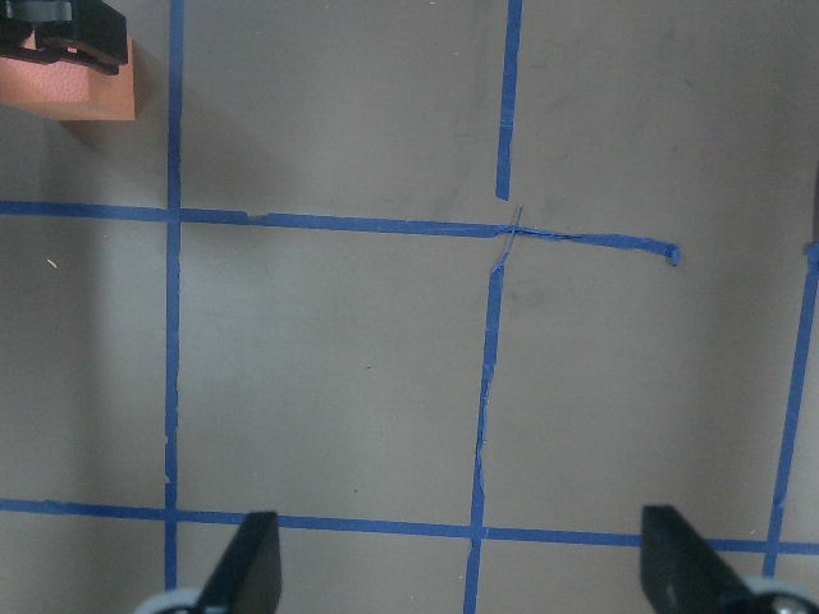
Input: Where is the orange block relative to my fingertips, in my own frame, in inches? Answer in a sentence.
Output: In gripper coordinates, the offset from the fingertips to the orange block is 9.3 inches to the left, 6.8 inches up and 9.1 inches forward.
